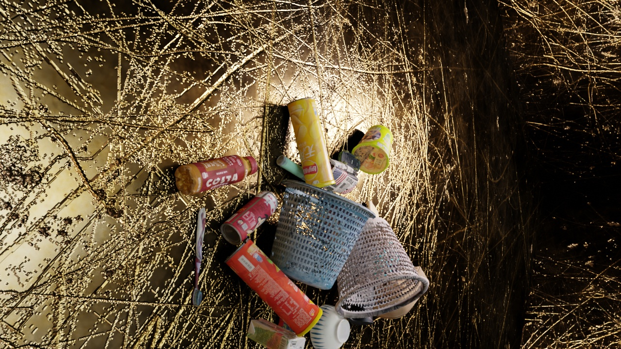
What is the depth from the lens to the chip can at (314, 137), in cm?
106.2
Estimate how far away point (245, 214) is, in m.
0.91
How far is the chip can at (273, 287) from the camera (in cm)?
89.9
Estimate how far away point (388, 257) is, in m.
1.35
